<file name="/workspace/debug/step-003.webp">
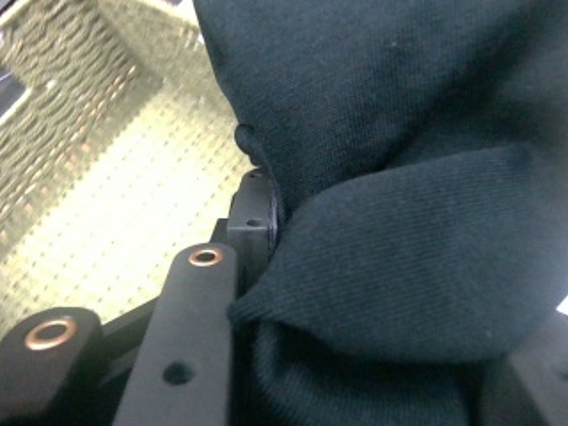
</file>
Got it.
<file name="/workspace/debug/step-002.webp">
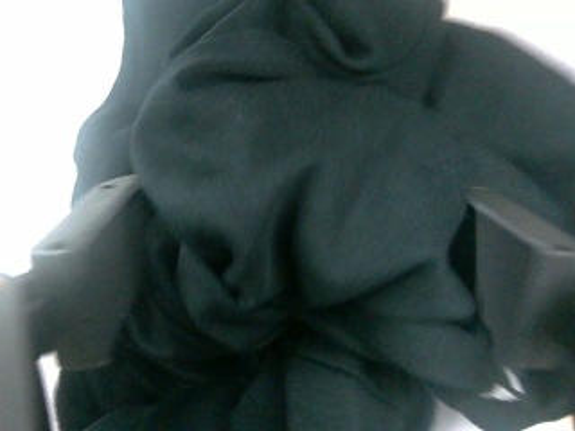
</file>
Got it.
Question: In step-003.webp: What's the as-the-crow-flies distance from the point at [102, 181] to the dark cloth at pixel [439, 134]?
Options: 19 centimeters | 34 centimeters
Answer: 34 centimeters

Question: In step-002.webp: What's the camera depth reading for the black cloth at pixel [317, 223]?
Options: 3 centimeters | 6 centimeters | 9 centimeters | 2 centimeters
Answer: 9 centimeters

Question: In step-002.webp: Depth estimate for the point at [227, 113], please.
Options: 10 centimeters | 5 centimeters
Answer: 10 centimeters

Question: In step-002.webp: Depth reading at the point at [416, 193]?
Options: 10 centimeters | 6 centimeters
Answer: 10 centimeters

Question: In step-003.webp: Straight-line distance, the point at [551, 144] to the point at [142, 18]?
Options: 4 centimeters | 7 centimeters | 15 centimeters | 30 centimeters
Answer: 30 centimeters

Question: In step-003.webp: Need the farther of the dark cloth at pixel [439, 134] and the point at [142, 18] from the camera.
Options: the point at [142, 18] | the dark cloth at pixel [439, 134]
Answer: the point at [142, 18]

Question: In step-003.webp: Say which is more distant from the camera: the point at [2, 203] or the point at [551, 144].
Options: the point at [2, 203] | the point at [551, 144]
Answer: the point at [2, 203]

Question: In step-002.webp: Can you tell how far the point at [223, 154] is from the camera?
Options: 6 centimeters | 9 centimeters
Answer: 9 centimeters

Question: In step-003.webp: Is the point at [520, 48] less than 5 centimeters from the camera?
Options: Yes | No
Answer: No

